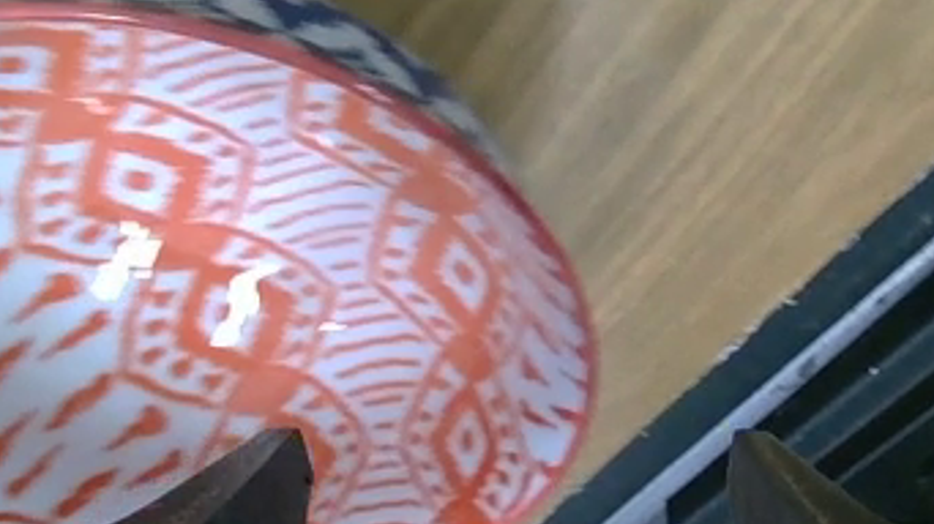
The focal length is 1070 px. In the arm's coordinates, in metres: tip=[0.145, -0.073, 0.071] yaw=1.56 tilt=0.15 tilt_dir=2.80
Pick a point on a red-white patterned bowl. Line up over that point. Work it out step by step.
Red-white patterned bowl: pixel (53, 241)
Going straight down, the gripper lands at: (513, 339)
Error right in the picture ≈ -0.078 m
Error up in the picture ≈ 0.002 m
Picture right, in the arm's axes = (cos(yaw), sin(yaw)) = (cos(1.56), sin(1.56)) = (0.011, 1.000)
Picture up, in the arm's axes = (-sin(yaw), cos(yaw)) = (-1.000, 0.011)
Move = error right * picture right + error up * picture up = -0.078 * (0.011, 1.000) + 0.002 * (-1.000, 0.011) = (-0.003, -0.078) m
Goal = tip + move = (0.145, -0.073) + (-0.003, -0.078) = (0.142, -0.151) m
Length of the move = sqrt((-0.003)^2 + (-0.078)^2) = 0.078 m
Lined up to begin with (within 0.02 m)? 0.078 >= 0.02, so no
